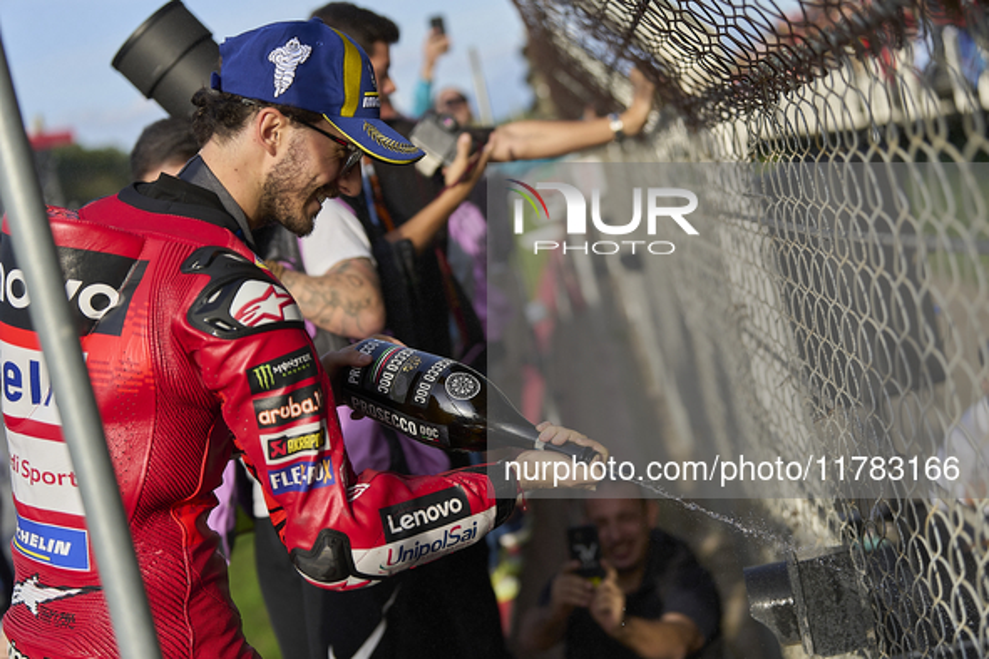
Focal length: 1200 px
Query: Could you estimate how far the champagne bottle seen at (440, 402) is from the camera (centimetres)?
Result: Roughly 138.4 centimetres from the viewpoint.
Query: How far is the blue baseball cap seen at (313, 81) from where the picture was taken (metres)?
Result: About 1.290 metres.
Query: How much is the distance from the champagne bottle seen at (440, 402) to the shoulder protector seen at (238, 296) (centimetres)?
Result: They're about 31.1 centimetres apart.
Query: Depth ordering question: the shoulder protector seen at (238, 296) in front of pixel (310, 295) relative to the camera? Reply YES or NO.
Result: YES.
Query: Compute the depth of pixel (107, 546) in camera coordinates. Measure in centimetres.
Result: I'd estimate 95.2 centimetres.
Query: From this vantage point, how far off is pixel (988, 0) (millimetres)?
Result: I'd estimate 941 millimetres.
